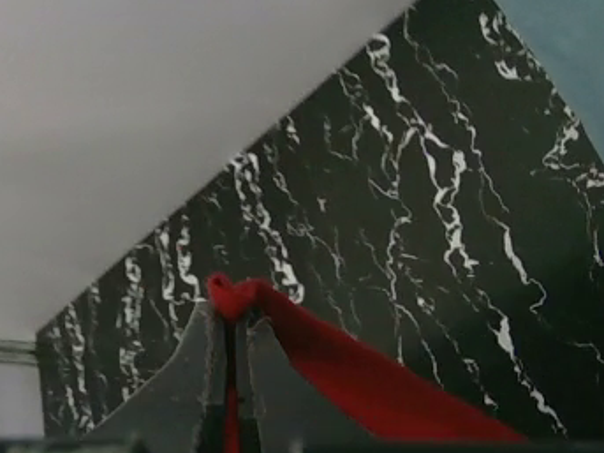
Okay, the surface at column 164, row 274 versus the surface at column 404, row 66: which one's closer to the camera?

Comparing the surface at column 164, row 274 with the surface at column 404, row 66, the nearer to the camera is the surface at column 404, row 66.

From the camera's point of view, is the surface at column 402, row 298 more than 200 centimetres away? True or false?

False

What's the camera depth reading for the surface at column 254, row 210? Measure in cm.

From the viewpoint of this photo, the surface at column 254, row 210 is 80.4 centimetres away.

